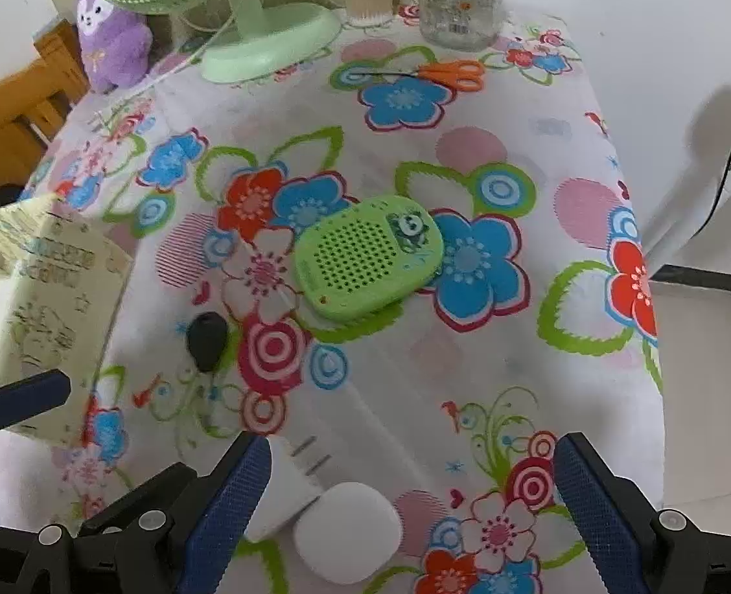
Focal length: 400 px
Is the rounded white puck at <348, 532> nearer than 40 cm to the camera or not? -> Yes.
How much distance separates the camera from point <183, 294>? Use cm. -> 26.5 cm.
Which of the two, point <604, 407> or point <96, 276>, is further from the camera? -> Point <96, 276>.
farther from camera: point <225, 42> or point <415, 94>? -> Point <225, 42>.
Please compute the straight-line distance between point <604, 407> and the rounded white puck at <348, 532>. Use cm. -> 15.5 cm.
